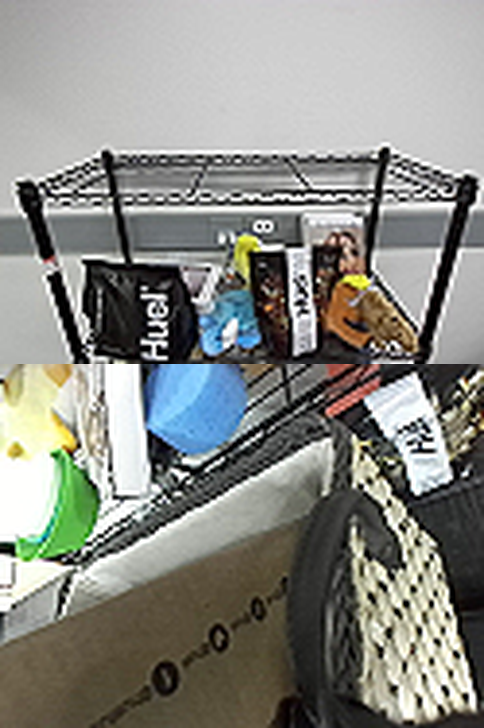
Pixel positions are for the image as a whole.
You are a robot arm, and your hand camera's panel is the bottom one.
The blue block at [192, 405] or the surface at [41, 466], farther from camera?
surface at [41, 466]
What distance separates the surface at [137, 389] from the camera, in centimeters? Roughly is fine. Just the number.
38
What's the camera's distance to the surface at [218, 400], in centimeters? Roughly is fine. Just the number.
37
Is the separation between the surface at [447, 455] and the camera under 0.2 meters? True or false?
False.
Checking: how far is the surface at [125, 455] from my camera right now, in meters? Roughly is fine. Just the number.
0.38
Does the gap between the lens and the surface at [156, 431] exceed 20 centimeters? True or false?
True.
